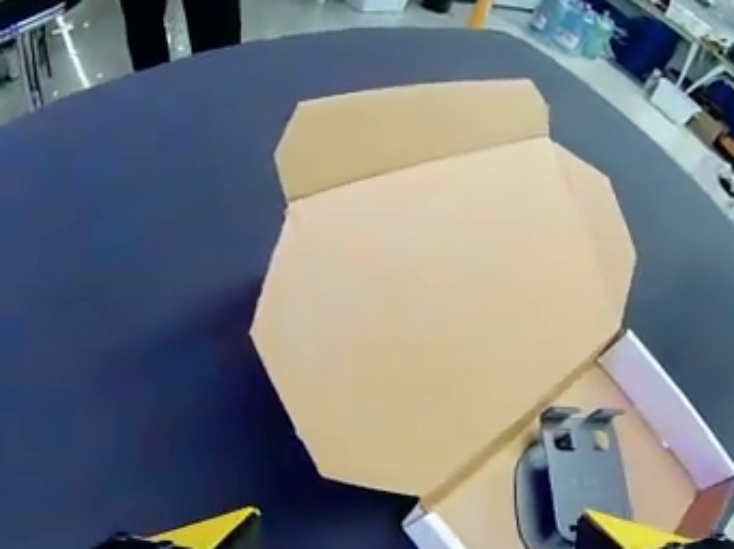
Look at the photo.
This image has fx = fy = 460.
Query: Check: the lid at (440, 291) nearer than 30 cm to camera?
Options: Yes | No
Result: Yes
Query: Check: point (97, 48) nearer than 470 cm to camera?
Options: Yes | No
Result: Yes
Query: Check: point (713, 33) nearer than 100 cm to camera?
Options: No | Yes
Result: No
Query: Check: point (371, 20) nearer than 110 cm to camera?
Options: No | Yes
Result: No
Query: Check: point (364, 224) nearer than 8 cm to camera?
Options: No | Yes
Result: No
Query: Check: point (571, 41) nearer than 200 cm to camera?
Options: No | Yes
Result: No
